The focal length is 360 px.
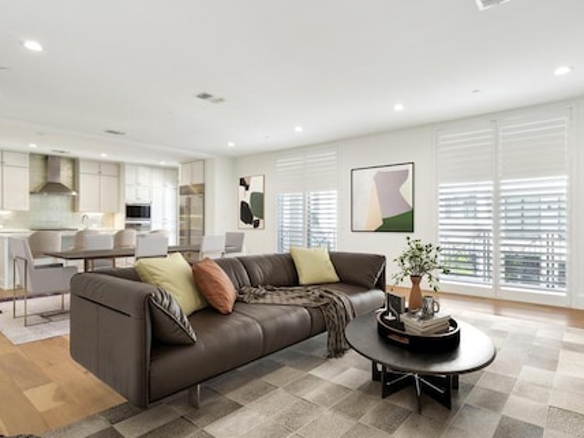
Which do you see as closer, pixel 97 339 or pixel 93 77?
pixel 97 339

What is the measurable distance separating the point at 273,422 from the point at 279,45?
2.83m

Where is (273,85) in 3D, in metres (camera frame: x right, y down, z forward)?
(-0.21, -1.47, 4.00)

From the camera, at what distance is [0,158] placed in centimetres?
736

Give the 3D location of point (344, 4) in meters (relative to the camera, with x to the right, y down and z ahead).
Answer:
(0.36, -1.47, 2.53)

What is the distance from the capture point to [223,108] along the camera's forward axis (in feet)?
15.8

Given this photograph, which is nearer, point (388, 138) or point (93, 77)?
point (93, 77)

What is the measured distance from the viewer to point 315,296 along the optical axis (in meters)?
3.08

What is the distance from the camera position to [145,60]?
3.35 metres

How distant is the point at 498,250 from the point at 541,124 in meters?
1.69

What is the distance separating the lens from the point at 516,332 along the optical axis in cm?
354

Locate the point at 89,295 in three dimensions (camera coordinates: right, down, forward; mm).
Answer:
(-1266, 477, 2198)

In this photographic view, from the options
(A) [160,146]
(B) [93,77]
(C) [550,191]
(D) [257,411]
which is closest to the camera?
(D) [257,411]

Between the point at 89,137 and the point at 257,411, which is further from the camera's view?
the point at 89,137

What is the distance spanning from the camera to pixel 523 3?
2.55m

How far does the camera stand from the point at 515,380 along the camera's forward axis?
8.24 ft

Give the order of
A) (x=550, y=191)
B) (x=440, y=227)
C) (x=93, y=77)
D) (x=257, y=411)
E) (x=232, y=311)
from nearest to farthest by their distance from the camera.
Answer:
(x=257, y=411) < (x=232, y=311) < (x=93, y=77) < (x=550, y=191) < (x=440, y=227)

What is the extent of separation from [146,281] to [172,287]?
0.18 meters

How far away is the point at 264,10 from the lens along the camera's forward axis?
2.58m

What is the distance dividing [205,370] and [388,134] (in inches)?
203

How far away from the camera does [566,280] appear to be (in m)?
4.55

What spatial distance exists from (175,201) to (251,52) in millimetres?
7881

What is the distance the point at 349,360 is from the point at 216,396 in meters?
1.09
